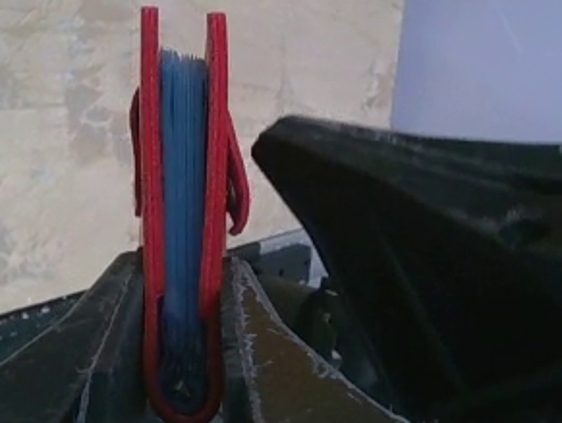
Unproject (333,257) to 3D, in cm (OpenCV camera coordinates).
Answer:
(1.3, 1.1, 19.4)

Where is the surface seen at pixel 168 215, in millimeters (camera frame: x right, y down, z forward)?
(-20, 1, 133)

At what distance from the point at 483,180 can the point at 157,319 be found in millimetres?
77

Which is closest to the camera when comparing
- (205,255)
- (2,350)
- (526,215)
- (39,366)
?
(39,366)

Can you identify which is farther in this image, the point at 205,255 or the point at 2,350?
the point at 2,350

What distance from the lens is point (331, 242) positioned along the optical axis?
0.635 feet

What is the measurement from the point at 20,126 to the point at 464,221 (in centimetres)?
27.6

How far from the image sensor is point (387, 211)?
17.4 cm

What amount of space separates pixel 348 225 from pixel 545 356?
55 mm

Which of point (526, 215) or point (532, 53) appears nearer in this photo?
point (526, 215)

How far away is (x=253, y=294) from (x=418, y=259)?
0.211 feet

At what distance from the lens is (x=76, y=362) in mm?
90

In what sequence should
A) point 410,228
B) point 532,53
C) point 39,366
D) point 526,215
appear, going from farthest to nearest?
point 532,53 → point 410,228 → point 526,215 → point 39,366

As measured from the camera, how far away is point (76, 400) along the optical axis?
7.9cm

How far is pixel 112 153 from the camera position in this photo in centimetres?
43.0

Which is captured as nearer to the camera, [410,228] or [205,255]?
[205,255]

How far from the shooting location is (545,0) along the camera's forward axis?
70.8 cm

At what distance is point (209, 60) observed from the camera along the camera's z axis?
0.138m

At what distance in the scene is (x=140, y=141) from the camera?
14.9cm

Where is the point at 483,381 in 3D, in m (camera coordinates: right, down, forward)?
(0.043, 0.036, 0.166)

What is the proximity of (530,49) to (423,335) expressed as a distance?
1.992 feet

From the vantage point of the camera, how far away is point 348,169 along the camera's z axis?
0.178 meters

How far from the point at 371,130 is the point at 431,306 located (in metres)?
0.045
